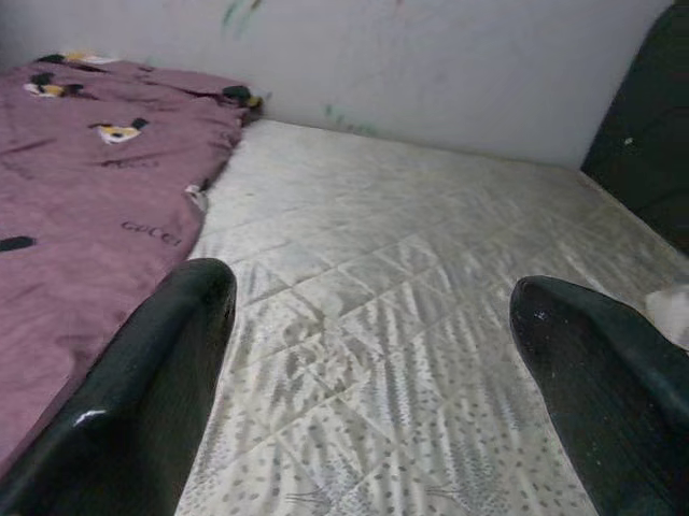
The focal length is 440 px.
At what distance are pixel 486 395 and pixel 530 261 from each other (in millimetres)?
405

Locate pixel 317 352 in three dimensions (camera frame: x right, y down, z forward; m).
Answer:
(-0.039, 0.121, 0.572)

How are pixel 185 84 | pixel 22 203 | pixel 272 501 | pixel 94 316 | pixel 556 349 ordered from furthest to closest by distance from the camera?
1. pixel 185 84
2. pixel 22 203
3. pixel 94 316
4. pixel 272 501
5. pixel 556 349

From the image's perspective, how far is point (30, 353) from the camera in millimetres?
455

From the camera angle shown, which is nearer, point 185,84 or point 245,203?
point 245,203

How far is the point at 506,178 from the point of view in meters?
1.229

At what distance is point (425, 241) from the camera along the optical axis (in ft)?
2.836

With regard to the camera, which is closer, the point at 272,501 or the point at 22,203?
the point at 272,501

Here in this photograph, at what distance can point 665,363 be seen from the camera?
0.062 metres

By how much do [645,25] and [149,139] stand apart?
132.5 cm

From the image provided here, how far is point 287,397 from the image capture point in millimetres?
506

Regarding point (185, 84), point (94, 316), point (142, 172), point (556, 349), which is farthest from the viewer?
point (185, 84)

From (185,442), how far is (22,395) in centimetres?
45.1

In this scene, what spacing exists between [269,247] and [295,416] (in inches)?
13.23

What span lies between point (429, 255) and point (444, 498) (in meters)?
0.461

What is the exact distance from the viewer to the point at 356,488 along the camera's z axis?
1.416 feet

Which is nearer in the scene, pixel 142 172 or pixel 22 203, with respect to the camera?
pixel 22 203

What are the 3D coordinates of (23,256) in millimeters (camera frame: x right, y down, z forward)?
(-440, -4, 596)

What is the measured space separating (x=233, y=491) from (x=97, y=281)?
33.6 cm

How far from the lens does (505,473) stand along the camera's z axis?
47.4cm

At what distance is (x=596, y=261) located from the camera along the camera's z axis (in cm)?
93.2

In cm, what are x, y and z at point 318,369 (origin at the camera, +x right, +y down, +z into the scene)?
(-3.6, 13.8, 54.8)

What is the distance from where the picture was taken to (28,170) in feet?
2.549
